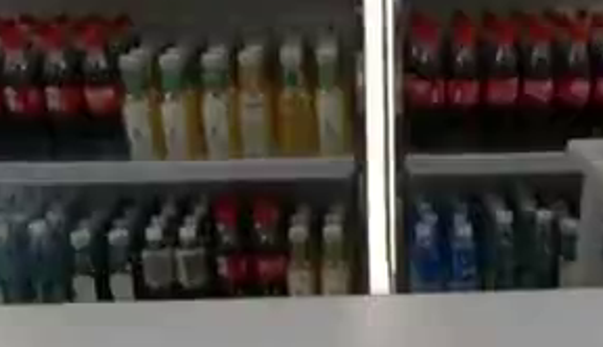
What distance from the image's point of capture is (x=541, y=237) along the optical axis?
133.8 cm

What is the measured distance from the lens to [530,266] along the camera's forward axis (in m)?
1.36

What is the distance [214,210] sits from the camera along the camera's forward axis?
145.8cm

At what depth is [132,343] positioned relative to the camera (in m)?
0.56

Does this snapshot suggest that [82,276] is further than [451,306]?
Yes

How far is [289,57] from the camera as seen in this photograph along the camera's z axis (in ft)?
4.37

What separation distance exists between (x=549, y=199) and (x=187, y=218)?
2.575ft

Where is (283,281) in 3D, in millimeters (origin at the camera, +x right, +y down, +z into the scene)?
(-33, 218, 1405)

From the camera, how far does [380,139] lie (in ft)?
4.04

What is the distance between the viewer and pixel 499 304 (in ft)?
1.92

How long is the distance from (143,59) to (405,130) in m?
0.50

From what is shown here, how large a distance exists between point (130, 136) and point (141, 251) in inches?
9.27

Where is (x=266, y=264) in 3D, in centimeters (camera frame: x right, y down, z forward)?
(-6.6, 18.3, 139.6)

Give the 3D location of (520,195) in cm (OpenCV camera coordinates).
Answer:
(47.5, 4.6, 146.1)

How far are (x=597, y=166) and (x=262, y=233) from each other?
659mm

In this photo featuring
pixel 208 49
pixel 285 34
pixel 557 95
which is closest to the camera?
pixel 557 95

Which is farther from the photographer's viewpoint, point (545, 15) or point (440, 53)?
point (545, 15)

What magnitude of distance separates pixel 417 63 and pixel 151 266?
2.134ft

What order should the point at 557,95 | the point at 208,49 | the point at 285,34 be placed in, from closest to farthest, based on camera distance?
the point at 557,95, the point at 208,49, the point at 285,34

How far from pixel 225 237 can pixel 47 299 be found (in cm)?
39.1

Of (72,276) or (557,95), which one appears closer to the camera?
(557,95)

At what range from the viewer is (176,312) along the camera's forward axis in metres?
0.61

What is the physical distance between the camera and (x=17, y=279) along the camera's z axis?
1456 millimetres
